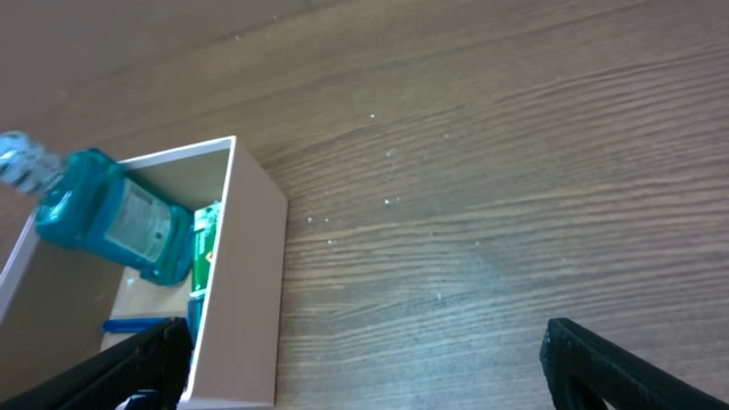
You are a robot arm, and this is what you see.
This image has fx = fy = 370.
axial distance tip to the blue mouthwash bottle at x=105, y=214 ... 178mm.
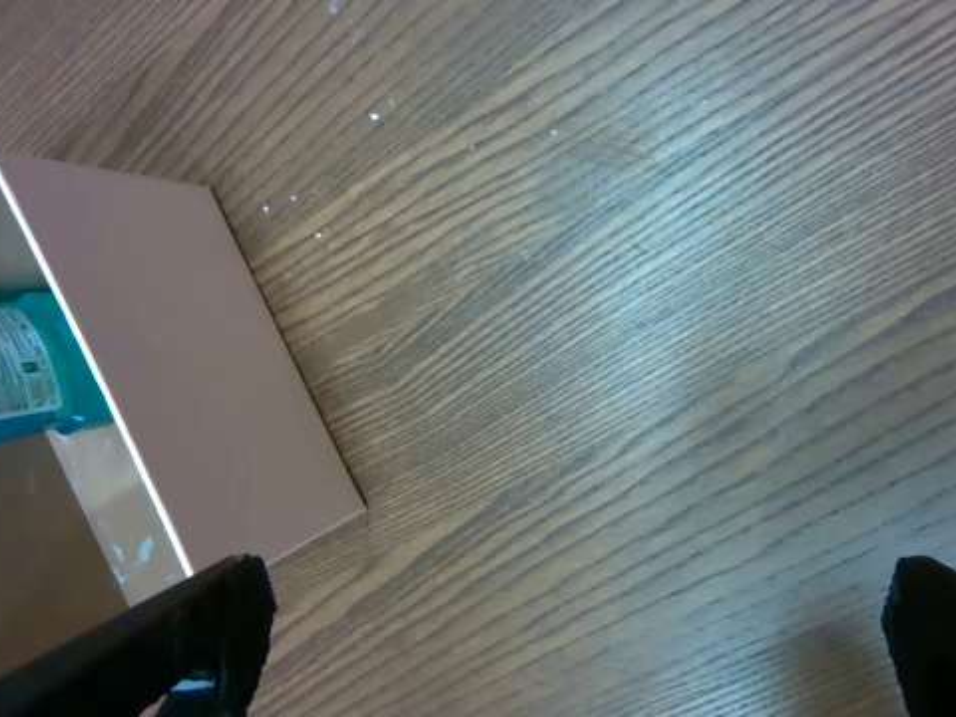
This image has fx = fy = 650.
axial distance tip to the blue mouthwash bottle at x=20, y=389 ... 196mm.
